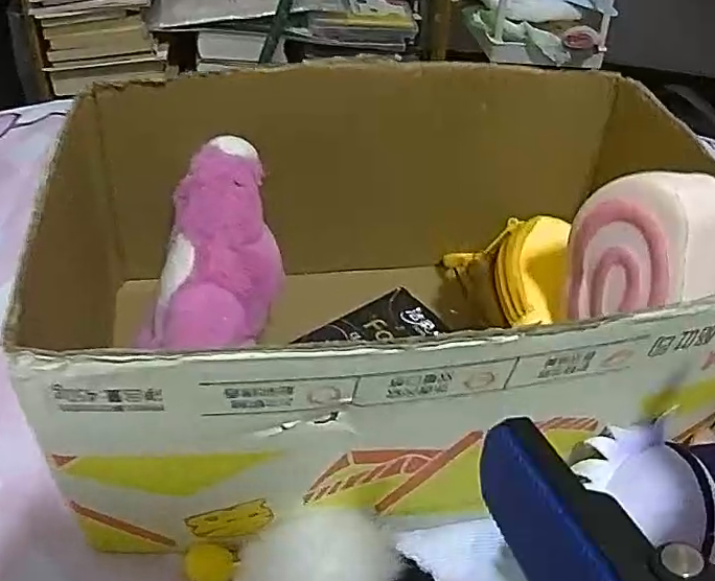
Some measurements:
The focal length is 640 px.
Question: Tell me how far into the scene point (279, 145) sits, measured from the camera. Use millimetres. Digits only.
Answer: 261

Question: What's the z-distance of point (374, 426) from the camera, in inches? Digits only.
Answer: 6.5

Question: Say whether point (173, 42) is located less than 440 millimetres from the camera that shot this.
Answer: No.

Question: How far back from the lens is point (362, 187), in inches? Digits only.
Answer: 11.2

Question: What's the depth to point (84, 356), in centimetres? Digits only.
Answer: 12.8

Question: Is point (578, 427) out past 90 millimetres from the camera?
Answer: Yes.

